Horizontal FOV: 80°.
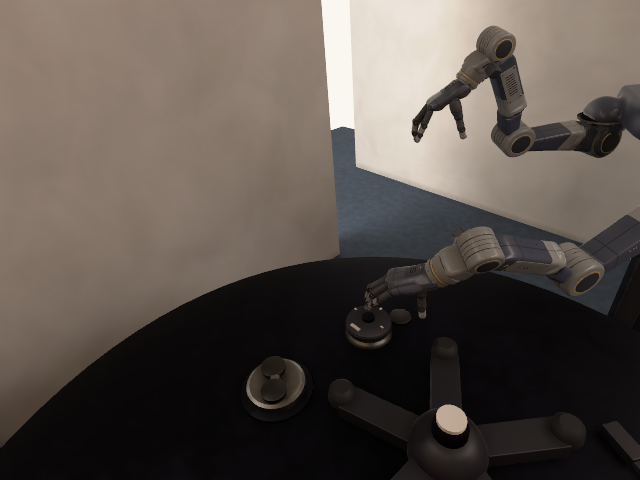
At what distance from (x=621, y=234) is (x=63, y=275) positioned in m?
1.770

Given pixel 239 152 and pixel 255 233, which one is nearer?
pixel 239 152

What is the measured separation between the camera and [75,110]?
130.9cm

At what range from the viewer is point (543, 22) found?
81.42 inches

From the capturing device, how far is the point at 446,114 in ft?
9.005

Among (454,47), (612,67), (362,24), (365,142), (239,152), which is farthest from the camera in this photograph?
(365,142)

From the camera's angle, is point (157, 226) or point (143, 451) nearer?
point (143, 451)

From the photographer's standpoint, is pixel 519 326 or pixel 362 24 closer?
pixel 519 326

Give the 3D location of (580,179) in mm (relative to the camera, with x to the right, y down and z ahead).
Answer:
(1528, -355, 2243)

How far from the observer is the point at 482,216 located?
275.2 centimetres

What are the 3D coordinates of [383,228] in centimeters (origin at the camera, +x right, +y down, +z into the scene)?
(45.4, -8.2, 273.3)

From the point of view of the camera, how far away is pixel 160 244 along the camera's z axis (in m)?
1.686

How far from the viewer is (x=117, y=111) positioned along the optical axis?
1.390m

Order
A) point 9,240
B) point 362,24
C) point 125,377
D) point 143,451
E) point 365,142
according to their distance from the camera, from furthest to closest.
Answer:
point 365,142, point 362,24, point 9,240, point 125,377, point 143,451

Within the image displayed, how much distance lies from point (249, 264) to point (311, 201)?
497mm

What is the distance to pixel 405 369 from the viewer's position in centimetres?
77.7

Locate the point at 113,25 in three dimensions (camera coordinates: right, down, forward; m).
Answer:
(-0.696, -0.723, 1.289)

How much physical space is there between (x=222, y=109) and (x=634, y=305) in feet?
5.510

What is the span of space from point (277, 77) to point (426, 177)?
1747mm

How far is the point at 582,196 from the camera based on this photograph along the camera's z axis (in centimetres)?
227.2

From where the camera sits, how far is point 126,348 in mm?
900

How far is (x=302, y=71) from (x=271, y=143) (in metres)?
0.369

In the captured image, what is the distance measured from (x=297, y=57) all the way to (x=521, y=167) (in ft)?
5.324
